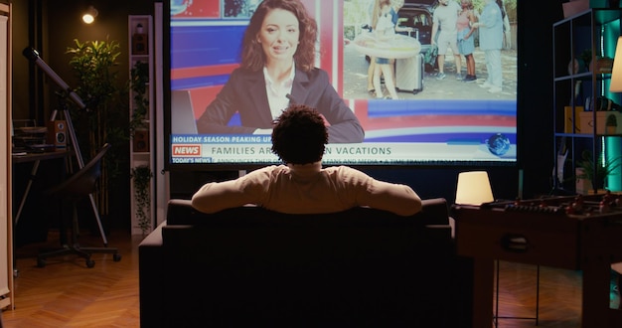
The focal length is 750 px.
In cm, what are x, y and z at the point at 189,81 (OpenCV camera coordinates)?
(-90, -61, 555)

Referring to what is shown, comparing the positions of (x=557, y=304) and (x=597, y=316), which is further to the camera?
(x=557, y=304)

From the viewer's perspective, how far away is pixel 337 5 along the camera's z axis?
555 centimetres

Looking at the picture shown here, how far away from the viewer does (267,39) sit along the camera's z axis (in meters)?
5.54

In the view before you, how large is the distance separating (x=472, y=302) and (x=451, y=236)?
0.85 feet

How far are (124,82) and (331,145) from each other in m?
2.50

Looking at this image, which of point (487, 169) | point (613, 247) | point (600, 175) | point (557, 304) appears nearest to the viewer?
point (613, 247)

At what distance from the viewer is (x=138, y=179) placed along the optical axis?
6641 millimetres

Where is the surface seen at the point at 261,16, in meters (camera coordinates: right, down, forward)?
(-0.36, -1.08, 5.53)

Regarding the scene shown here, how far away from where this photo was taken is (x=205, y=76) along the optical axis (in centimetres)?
555

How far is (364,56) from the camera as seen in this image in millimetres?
5582

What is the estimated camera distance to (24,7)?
6.69 meters

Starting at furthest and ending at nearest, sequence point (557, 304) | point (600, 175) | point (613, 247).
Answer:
point (600, 175), point (557, 304), point (613, 247)

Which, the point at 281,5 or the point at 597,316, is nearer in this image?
the point at 597,316

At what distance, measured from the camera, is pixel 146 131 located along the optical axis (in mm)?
6703

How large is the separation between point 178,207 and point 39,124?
4566mm

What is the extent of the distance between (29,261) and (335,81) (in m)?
2.64

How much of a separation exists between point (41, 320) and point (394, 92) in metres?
2.93

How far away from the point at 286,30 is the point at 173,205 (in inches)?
118

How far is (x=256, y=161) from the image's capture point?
5531mm

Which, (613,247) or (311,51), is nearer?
(613,247)

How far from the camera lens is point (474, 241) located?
105 inches

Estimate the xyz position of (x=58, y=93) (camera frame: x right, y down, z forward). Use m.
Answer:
(-2.02, -0.56, 6.02)
